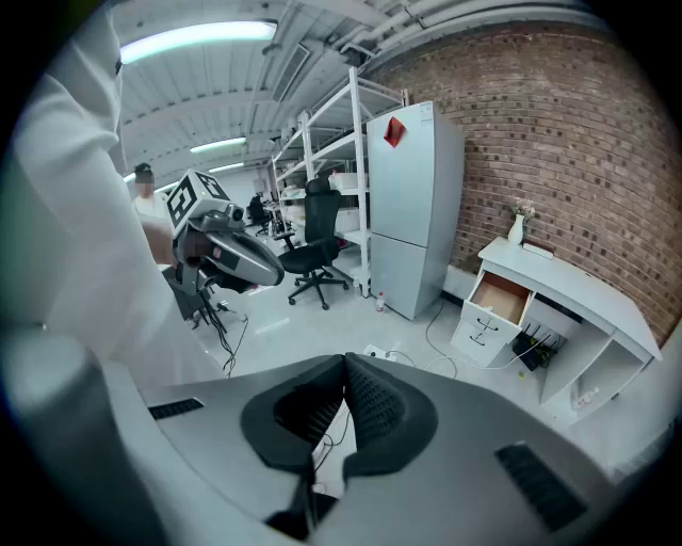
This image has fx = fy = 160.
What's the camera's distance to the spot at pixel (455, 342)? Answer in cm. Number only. 109
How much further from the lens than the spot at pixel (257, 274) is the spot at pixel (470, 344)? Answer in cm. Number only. 77
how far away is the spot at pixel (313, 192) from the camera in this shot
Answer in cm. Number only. 175
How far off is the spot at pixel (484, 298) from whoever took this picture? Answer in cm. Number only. 81
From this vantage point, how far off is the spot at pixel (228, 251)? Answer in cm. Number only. 19
